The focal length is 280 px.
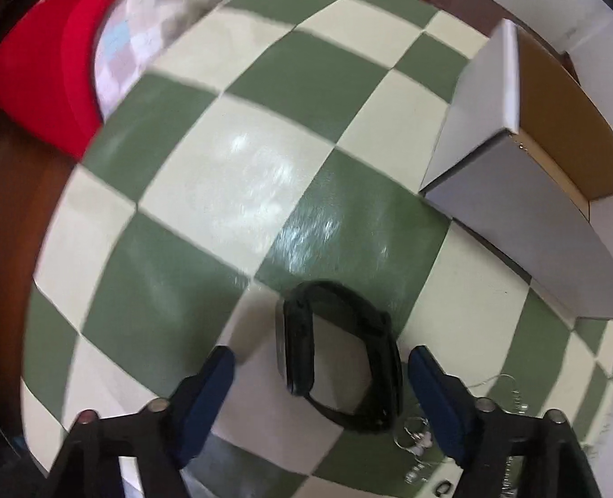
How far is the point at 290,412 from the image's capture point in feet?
0.366

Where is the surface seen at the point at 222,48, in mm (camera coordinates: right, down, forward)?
(-58, -137, 144)

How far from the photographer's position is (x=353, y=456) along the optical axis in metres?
0.109

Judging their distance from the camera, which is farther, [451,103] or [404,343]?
[451,103]

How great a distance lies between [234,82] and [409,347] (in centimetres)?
17.5

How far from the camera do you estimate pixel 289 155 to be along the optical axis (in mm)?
132

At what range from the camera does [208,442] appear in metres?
0.106

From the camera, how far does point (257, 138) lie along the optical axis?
13.3 centimetres

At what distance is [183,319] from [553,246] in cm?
18.6

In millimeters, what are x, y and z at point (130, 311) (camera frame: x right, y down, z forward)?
(-88, 29, 115)

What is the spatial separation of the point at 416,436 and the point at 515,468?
4.50 inches

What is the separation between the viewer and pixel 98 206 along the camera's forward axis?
0.400 ft

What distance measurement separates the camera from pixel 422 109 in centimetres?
14.4

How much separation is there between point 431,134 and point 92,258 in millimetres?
204

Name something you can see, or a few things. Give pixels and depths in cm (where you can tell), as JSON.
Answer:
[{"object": "thin necklace", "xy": [416, 440]}, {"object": "black watch", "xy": [341, 355], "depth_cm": 11.8}]

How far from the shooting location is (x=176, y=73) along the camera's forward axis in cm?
13.9

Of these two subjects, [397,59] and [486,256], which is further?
[397,59]
